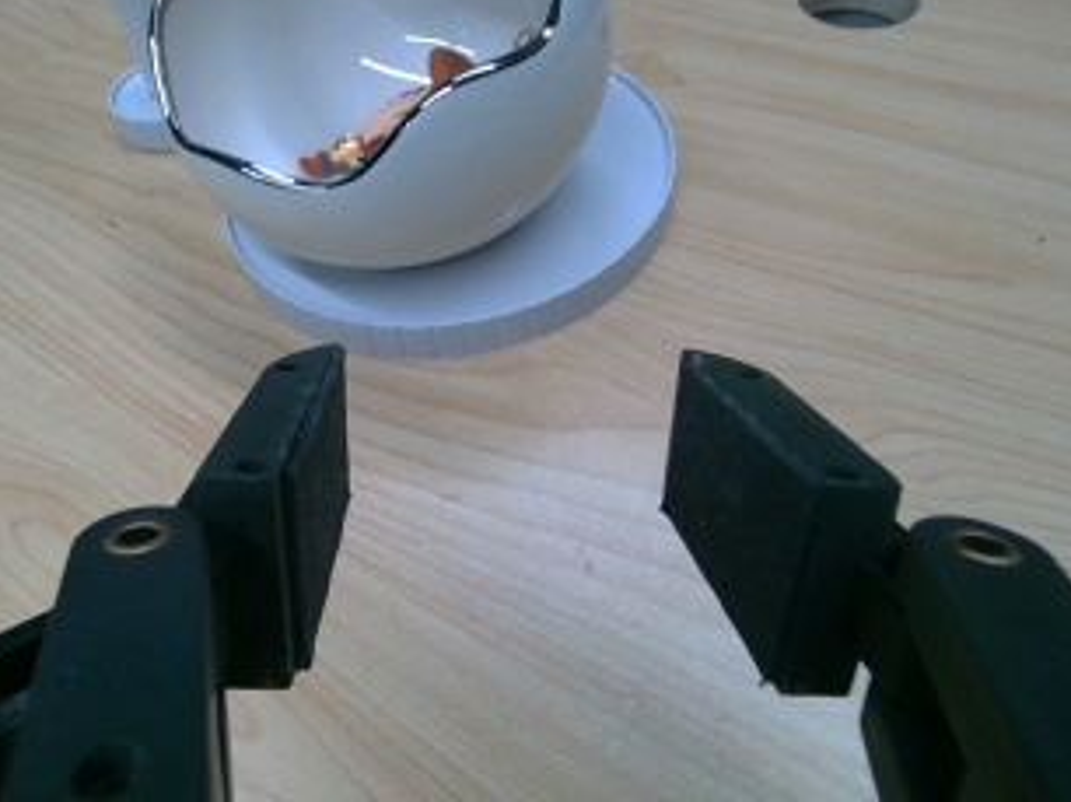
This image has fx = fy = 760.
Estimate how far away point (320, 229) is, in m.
0.208
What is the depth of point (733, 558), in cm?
8.6
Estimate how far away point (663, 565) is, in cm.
19.5
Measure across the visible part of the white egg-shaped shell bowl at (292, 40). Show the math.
True size ≈ 12.3 cm
Edges: (166, 115), (593, 115)
Size in the image = 593 - 166 = 427 px
